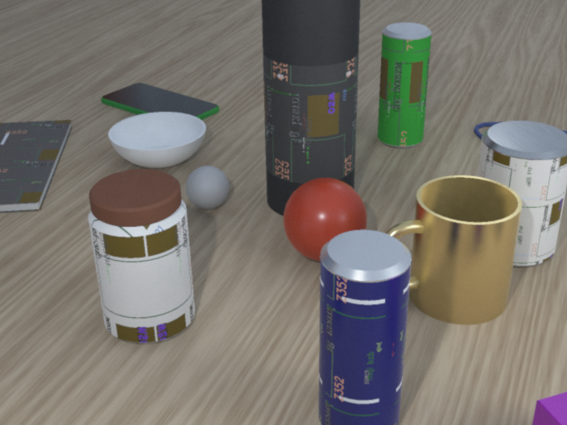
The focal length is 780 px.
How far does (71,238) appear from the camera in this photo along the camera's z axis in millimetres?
730

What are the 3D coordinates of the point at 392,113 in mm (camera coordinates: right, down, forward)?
(122, -110, 873)

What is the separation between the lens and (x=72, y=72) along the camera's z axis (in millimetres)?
1144

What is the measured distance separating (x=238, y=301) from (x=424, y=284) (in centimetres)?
15.1

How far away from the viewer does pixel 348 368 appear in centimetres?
46.6

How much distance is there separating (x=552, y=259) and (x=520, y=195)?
0.085 meters

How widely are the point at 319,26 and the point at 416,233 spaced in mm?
197

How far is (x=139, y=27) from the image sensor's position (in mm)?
1343

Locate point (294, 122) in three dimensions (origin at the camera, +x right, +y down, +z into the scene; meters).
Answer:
(0.010, -0.081, 0.706)

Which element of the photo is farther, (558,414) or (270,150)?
(270,150)

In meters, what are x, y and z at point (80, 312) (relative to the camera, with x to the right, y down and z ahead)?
(-0.163, 0.081, 0.629)

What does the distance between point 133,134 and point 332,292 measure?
0.508m

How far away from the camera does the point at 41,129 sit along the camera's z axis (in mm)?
933

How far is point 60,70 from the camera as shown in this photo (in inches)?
45.33

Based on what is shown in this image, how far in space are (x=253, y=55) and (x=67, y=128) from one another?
36.7 centimetres

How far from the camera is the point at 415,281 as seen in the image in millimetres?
616

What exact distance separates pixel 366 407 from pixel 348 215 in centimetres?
20.7

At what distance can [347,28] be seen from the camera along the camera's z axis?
2.209ft

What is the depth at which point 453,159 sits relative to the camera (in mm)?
867
